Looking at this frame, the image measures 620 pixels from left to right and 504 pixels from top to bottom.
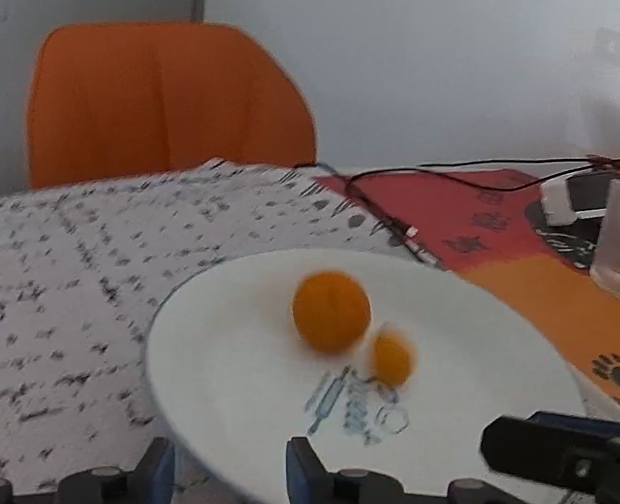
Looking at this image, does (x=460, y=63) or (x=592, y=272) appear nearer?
(x=592, y=272)

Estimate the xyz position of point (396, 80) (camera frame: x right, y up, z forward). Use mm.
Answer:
(188, 364, 1067)

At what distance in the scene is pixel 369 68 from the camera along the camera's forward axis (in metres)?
1.123

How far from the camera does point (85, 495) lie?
0.256 ft

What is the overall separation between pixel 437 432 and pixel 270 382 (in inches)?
3.32

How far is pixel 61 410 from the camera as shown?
0.211 meters

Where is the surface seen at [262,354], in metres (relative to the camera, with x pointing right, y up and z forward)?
(-0.024, -0.051, 0.259)

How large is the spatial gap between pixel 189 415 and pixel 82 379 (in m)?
0.084

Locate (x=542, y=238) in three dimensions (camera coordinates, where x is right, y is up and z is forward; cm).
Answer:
(26.1, 2.1, 54.8)

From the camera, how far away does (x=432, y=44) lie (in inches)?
38.06

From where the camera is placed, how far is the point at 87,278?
0.310 meters

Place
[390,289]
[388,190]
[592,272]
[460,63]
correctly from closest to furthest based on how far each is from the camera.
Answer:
[390,289], [592,272], [388,190], [460,63]

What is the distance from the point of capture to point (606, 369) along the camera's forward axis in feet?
1.080

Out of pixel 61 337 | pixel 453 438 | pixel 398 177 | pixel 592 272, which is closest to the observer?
pixel 453 438

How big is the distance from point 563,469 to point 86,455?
18.1 cm

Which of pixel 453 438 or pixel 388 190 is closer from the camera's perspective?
pixel 453 438

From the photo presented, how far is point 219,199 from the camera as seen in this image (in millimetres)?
457

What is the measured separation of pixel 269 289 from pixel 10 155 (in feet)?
4.902

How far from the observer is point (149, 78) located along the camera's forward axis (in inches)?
29.34

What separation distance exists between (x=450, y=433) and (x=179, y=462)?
12.7cm

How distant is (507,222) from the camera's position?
0.571 m

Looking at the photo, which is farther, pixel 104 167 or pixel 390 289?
pixel 104 167

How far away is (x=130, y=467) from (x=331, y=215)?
0.310m
